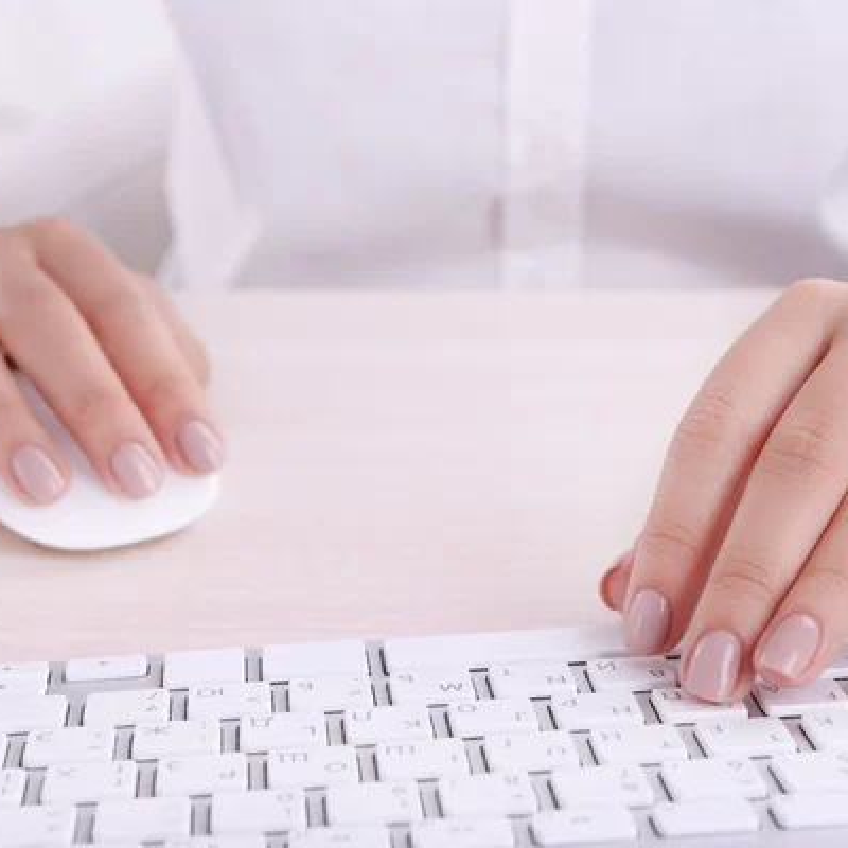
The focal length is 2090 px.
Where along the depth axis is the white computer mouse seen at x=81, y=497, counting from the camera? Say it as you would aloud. four hundred seventy-four millimetres
